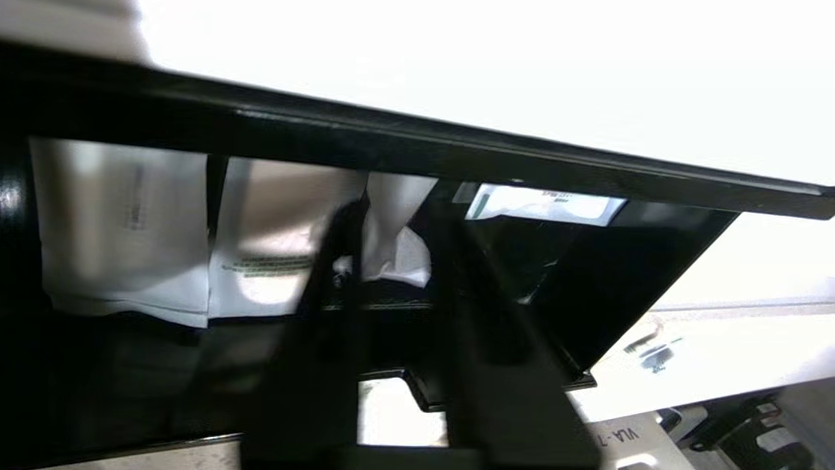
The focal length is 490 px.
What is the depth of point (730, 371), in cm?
47.9
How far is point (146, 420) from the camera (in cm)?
12.6
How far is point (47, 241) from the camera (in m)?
0.114
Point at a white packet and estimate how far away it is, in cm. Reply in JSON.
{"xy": [121, 193], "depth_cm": 10.5}
